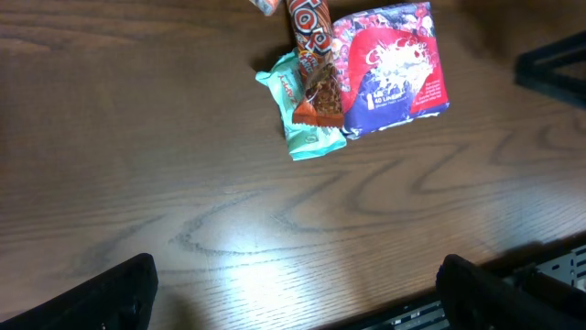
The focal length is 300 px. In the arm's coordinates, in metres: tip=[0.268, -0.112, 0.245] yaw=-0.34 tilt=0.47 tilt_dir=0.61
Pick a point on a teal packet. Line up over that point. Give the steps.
Teal packet: pixel (312, 141)
Where the gripper would land: (230, 176)
Error right in the picture ≈ 0.082 m
Error up in the picture ≈ 0.041 m
Picture right, in the arm's axes = (cos(yaw), sin(yaw)) = (cos(-0.34), sin(-0.34)) = (0.943, -0.333)
Picture up, in the arm's axes = (-sin(yaw), cos(yaw)) = (0.333, 0.943)
Move = error right × picture right + error up × picture up = 0.082 × (0.943, -0.333) + 0.041 × (0.333, 0.943) = (0.091, 0.011) m
Target = tip + move = (0.268, -0.112) + (0.091, 0.011) = (0.359, -0.101) m
Distance to move = √(0.091² + 0.011²) = 0.092 m
Already lined up (within 0.02 m)? 0.092 ≥ 0.02, so no
